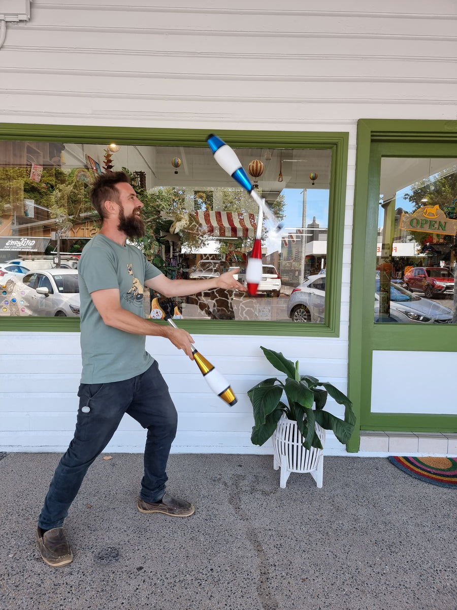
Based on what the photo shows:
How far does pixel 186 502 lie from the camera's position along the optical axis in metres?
2.29

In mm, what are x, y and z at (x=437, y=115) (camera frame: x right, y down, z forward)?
(1585, -1435, 2812)

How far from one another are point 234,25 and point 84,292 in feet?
7.49

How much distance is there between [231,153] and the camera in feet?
6.06

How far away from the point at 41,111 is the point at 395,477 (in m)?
3.78

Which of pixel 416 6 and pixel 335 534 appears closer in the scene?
pixel 335 534

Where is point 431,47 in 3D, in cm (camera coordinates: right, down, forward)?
(150, -191, 275)

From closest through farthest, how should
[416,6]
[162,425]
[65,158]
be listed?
[162,425], [416,6], [65,158]

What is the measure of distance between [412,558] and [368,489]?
59 cm

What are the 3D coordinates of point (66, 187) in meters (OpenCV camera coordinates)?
(-1.47, -1.07, 3.38)

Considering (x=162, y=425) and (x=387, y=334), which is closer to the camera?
(x=162, y=425)

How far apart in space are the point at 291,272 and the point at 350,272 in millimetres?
680

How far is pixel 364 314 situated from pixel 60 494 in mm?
2454

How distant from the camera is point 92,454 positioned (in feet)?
6.20

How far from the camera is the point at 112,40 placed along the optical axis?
275 centimetres

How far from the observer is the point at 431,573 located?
1860mm

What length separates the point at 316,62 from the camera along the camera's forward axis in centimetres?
277

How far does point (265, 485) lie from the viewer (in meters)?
2.57

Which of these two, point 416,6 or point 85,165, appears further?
point 85,165

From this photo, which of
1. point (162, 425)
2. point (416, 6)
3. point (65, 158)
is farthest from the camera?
point (65, 158)

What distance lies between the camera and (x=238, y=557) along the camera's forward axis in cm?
194

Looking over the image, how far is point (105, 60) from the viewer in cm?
277

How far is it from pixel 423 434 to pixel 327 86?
2856mm
